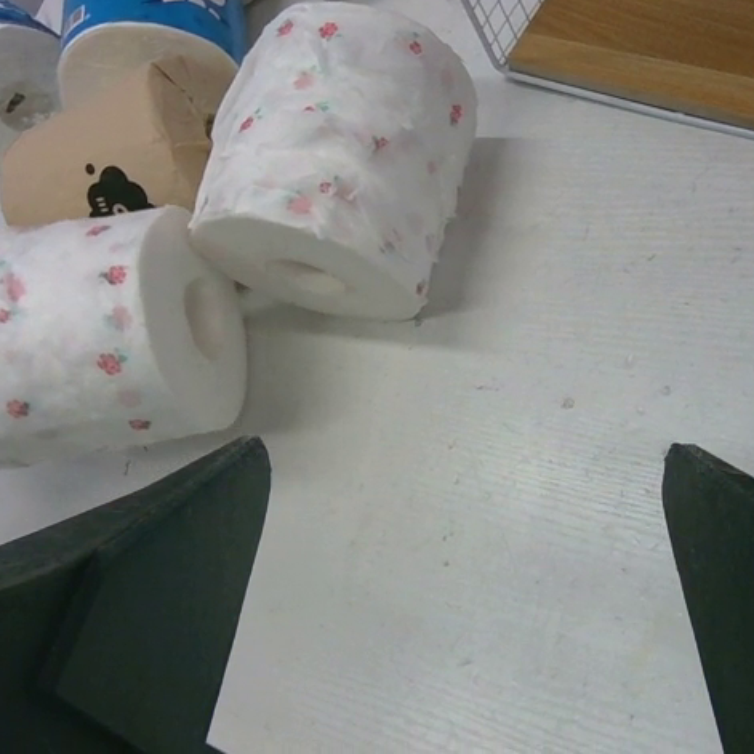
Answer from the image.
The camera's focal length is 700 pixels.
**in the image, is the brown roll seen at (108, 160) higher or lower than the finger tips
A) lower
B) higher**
B)

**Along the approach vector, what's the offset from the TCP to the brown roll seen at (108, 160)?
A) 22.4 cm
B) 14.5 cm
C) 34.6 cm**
A)

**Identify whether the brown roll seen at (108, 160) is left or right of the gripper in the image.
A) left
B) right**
A)

